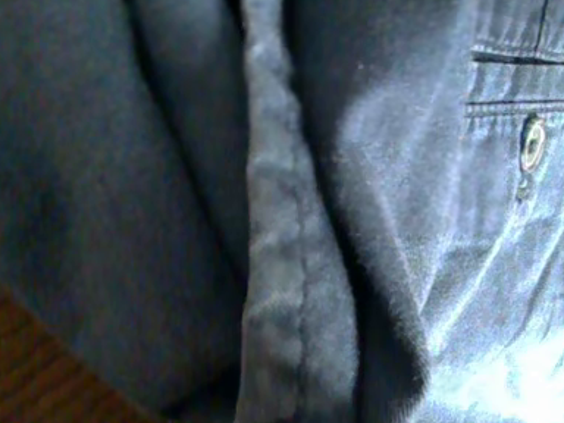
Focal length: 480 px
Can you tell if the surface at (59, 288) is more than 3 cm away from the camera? Yes.
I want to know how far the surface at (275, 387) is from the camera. 3.0 in.
